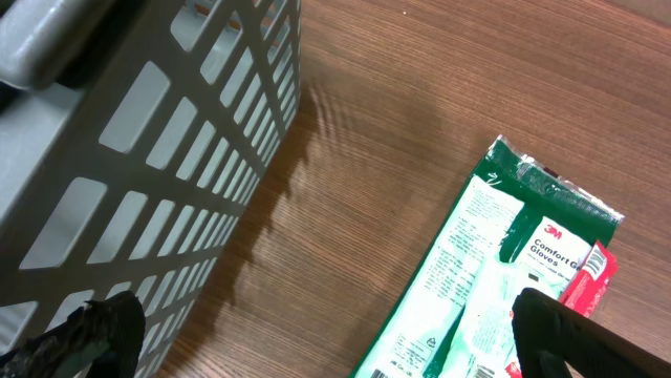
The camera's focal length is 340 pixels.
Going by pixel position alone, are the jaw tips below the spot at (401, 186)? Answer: Yes.
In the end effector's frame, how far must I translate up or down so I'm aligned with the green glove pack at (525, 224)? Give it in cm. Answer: The up/down offset of the green glove pack at (525, 224) from the tool axis, in the gripper's own frame, is 9.4 cm down.
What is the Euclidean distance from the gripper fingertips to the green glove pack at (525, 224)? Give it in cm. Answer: Distance is 28.0 cm.
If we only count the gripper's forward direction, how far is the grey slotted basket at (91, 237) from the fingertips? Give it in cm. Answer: Looks like 2.3 cm.
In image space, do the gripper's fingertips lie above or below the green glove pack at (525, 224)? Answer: The gripper's fingertips appear below the green glove pack at (525, 224) in the shot.
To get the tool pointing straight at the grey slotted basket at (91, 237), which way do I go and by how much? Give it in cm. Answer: The move is 8.1 cm left and 0.8 cm up.
